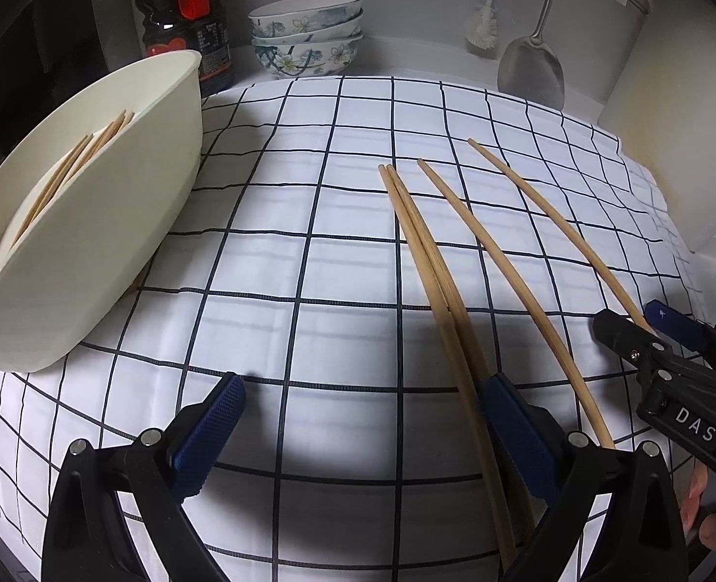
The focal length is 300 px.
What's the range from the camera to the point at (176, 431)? about 6.7 cm
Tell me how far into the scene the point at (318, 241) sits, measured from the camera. about 15.4 cm
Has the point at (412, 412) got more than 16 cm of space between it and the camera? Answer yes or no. no
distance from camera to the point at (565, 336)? about 13.3 cm
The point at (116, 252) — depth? about 10.3 cm
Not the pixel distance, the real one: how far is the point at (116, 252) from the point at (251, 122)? about 16.6 cm
